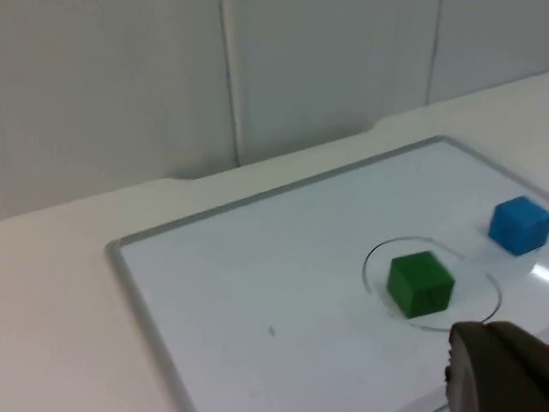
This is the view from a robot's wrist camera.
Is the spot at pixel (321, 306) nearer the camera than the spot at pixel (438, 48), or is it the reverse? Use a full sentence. Comparing the spot at pixel (321, 306) with the spot at pixel (438, 48), the nearer to the camera is the spot at pixel (321, 306).
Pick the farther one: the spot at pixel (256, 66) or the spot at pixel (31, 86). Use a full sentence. Between the spot at pixel (256, 66) and the spot at pixel (31, 86), the one lying at greater depth is the spot at pixel (256, 66).
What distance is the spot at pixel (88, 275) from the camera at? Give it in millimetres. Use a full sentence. The camera sees the spot at pixel (88, 275) at a depth of 644 mm.
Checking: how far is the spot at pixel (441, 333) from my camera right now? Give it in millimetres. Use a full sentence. Along the camera's viewing axis, the spot at pixel (441, 333) is 561 mm out.
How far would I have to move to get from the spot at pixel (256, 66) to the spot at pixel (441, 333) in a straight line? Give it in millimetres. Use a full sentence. The vector from the spot at pixel (256, 66) to the spot at pixel (441, 333) has a length of 471 mm.
